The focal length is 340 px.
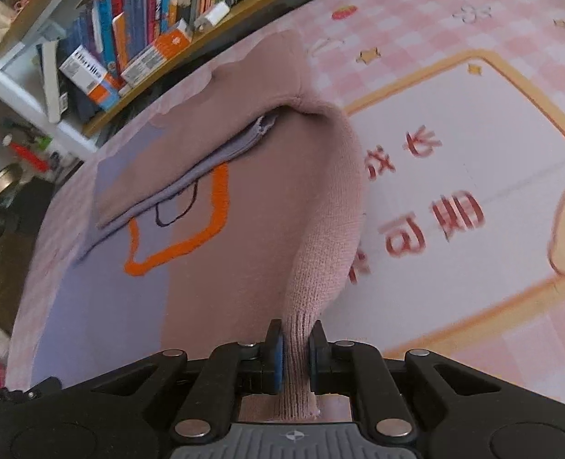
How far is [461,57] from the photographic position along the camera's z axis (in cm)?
23.9

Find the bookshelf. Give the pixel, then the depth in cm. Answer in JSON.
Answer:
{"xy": [156, 41], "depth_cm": 51.7}

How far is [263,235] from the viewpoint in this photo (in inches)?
8.85

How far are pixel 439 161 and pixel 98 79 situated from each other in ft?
2.041

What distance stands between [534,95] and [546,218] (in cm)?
10.7

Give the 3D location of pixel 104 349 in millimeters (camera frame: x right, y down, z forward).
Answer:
(-162, 106, 264)

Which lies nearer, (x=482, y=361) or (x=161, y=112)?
(x=482, y=361)

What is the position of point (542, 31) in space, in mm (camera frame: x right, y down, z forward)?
(234, -186, 204)

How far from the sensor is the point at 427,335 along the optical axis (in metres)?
0.160

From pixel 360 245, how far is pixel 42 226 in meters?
0.749

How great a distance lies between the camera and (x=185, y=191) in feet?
1.073

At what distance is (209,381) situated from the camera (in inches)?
2.83

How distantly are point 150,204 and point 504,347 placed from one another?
1.088 feet

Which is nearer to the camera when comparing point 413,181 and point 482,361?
point 482,361

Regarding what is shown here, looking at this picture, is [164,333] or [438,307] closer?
[438,307]

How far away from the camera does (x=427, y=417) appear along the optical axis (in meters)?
0.063

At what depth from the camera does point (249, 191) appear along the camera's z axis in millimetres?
274

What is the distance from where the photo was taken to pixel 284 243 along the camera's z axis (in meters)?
0.206
